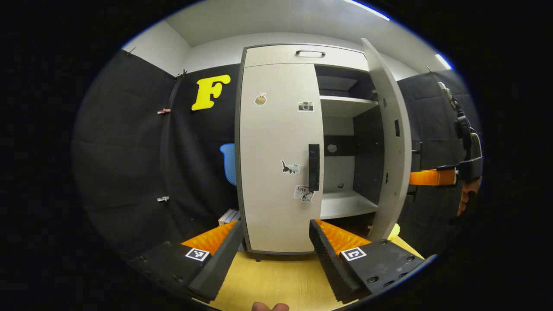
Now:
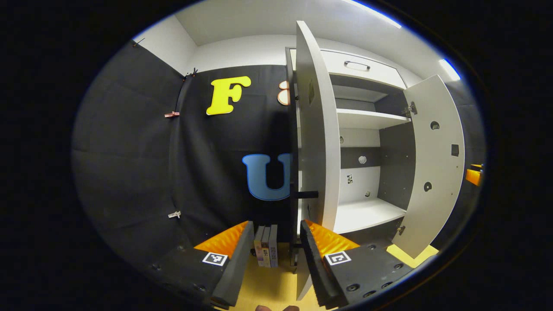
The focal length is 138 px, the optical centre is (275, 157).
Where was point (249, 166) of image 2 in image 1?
[225, 155]
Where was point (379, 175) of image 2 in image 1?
[354, 165]
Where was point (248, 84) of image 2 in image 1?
[227, 81]
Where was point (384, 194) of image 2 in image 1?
[358, 186]
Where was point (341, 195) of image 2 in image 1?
hidden
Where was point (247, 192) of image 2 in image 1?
[224, 178]
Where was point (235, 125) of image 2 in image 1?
[215, 118]
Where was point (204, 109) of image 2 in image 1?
[190, 105]
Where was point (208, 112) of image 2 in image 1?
[193, 108]
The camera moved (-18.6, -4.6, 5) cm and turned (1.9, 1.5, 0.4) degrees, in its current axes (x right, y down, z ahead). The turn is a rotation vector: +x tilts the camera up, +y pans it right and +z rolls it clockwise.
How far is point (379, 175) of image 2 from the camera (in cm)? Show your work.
Match in image 1: (354, 165)
Lens distortion: too large to triangulate
Estimated depth ≈ 63.3 cm
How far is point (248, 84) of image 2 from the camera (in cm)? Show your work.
Match in image 1: (227, 81)
Lens distortion: too large to triangulate
Estimated depth ≈ 76.6 cm
